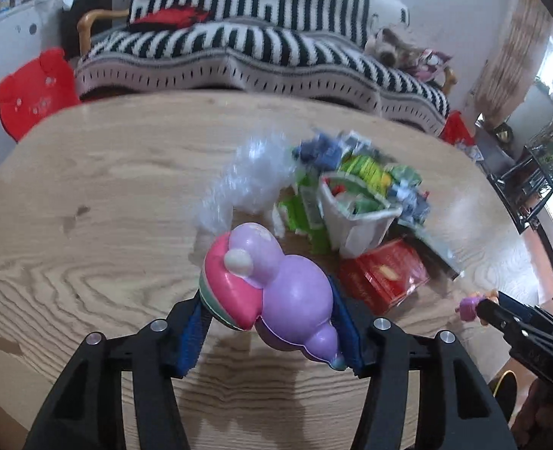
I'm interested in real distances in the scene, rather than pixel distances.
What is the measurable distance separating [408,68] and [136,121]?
3.822 feet

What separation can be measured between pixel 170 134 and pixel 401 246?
1.023 feet

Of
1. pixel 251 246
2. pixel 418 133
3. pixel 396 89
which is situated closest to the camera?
pixel 251 246

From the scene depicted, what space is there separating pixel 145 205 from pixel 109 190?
0.055 meters

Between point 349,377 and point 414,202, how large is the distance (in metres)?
0.189

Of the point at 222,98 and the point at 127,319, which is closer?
the point at 127,319

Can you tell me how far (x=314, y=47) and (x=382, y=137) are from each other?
54.4 cm

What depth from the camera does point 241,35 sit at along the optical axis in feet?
2.003

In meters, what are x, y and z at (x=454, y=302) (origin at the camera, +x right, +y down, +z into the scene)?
(0.217, 0.094, 0.211)

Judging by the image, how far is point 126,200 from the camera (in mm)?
204

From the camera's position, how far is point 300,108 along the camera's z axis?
37.9 cm

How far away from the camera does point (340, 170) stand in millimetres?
235

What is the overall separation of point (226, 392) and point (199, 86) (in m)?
0.803

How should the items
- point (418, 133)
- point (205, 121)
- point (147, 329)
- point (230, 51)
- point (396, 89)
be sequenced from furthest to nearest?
point (396, 89) > point (230, 51) > point (418, 133) > point (205, 121) > point (147, 329)

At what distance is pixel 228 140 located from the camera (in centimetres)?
28.7

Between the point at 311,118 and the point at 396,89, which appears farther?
the point at 396,89

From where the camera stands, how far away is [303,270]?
101mm

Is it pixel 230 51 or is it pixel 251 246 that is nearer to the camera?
pixel 251 246

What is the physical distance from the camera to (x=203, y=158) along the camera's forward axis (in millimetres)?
258

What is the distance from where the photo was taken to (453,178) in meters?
0.384

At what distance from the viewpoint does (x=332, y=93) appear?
0.731 meters

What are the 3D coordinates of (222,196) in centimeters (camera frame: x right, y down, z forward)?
(-4.2, -2.2, 17.9)

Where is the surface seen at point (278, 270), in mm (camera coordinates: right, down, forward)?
(1, 20, 100)
